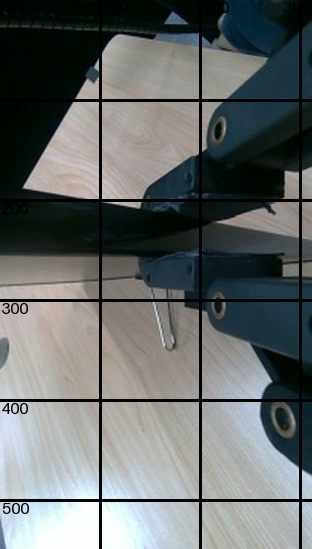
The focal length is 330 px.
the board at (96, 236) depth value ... 3.1 in.
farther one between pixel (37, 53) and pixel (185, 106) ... Pixel (37, 53).
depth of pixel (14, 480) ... 16.0 in.
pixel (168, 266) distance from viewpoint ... 3.6 in.
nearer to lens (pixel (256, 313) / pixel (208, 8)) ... Pixel (256, 313).
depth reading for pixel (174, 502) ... 10.4 in.
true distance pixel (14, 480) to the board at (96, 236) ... 17.7 in.
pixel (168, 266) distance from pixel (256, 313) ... 1.4 in.
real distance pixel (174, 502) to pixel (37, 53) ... 37.0 in.
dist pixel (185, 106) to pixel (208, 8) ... 7.7 in.
